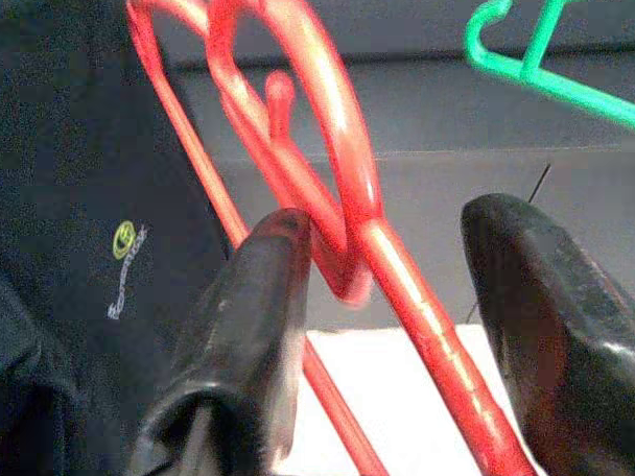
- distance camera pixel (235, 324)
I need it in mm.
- The camera is 59 millimetres from pixel (235, 324).
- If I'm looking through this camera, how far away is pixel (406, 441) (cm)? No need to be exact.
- It's 75 centimetres away.
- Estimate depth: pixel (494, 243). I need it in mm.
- It's 80 millimetres away.
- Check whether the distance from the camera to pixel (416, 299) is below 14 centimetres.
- yes
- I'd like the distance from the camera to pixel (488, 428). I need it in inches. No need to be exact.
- Depth: 3 inches.
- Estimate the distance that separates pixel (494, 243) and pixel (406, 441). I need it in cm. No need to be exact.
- I get 77 centimetres.
